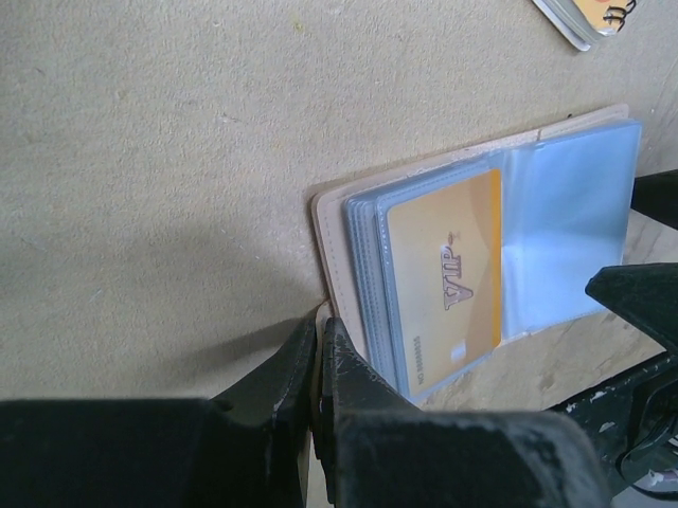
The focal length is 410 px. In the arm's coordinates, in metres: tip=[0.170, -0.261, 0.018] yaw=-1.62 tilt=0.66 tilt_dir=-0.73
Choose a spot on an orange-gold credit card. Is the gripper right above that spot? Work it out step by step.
Orange-gold credit card: pixel (450, 275)
Where the gripper would land: (313, 317)
Offset right in the image ~ 0.052 m
Offset up in the image ~ 0.013 m
Image right, in the arm's axes = (cos(yaw), sin(yaw)) = (cos(-1.62), sin(-1.62)) = (-0.049, -0.999)
Image up, in the arm's axes = (-sin(yaw), cos(yaw)) = (0.999, -0.049)
Move = offset right * image right + offset up * image up = 0.052 * (-0.049, -0.999) + 0.013 * (0.999, -0.049) = (0.010, -0.053) m
Goal = tip + move = (0.170, -0.261) + (0.010, -0.053) = (0.180, -0.314) m
Length of the move = sqrt(0.010**2 + (-0.053)**2) = 0.054 m
Lined up (within 0.02 m)? 0.054 >= 0.02, so no
